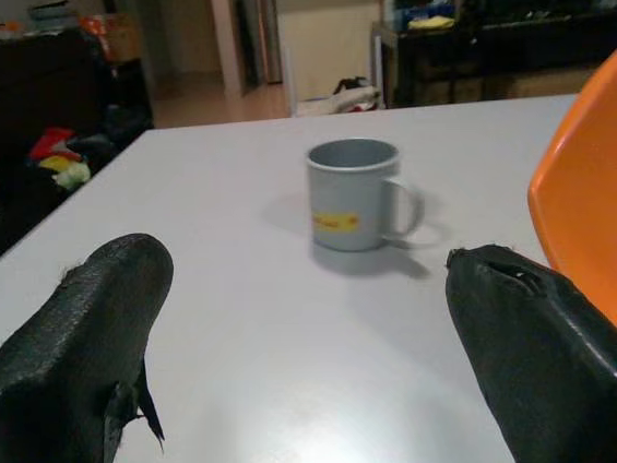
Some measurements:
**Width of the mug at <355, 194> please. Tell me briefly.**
Just about 3.2 in.

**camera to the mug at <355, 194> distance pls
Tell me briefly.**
Somewhere near 13.7 in.

